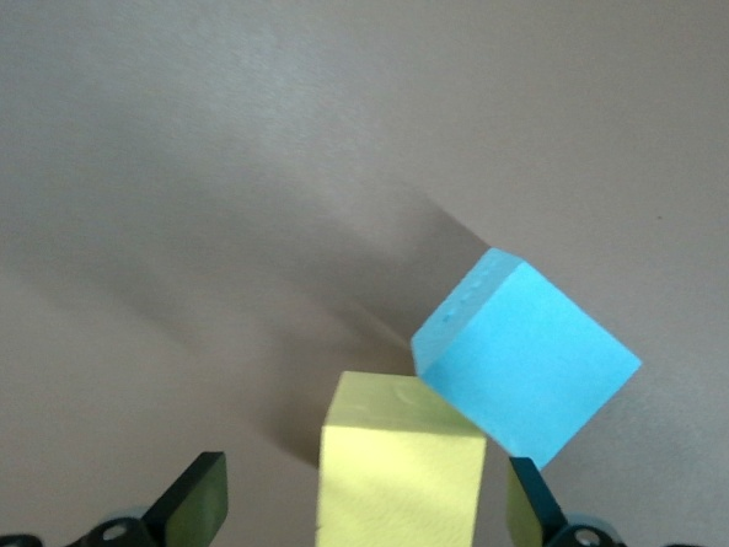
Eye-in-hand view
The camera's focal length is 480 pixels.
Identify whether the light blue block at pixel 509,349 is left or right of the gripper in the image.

right

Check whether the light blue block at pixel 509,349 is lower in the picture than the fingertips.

no

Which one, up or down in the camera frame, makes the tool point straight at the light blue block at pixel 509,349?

up

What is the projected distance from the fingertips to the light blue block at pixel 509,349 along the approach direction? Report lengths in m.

0.012 metres

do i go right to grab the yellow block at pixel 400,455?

yes

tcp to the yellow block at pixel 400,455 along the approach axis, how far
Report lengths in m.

0.014 metres

